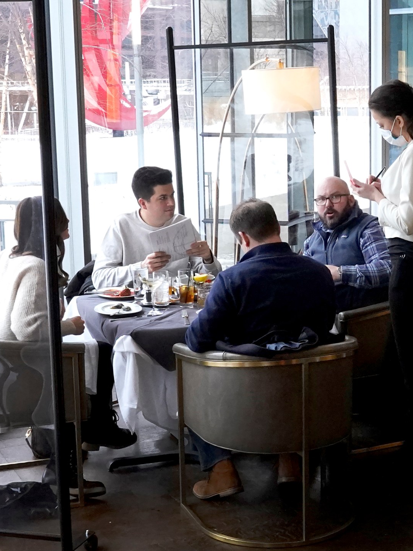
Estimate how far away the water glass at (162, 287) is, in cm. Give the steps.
Edge pixels: (162, 270), (160, 308)
Actual span ≈ 16.3 cm
Apparent span = √((162 − 160)² + (308 − 270)²) = 38 px
Focal length ≈ 880 px
Distance = focal length × actual span ÷ apparent span = 880 × 16.3 ÷ 38 = 377.5 cm
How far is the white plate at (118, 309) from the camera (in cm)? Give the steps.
Edge pixels: (94, 308), (142, 310)
Actual span ≈ 20.1 cm
Apparent span = √((142 − 94)² + (310 − 308)²) = 48 px
Distance = focal length × actual span ÷ apparent span = 880 × 20.1 ÷ 48 = 368.5 cm
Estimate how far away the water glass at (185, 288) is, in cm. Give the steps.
Edge pixels: (184, 269), (187, 302)
Actual span ≈ 15.0 cm
Apparent span = √((187 − 184)² + (302 − 269)²) = 33 px
Distance = focal length × actual span ÷ apparent span = 880 × 15.0 ÷ 33 = 400.0 cm
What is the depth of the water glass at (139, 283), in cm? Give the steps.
Edge pixels: (141, 267), (137, 302)
Actual span ≈ 15.6 cm
Apparent span = √((141 − 137)² + (302 − 267)²) = 35 px
Distance = focal length × actual span ÷ apparent span = 880 × 15.6 ÷ 35 = 392.2 cm
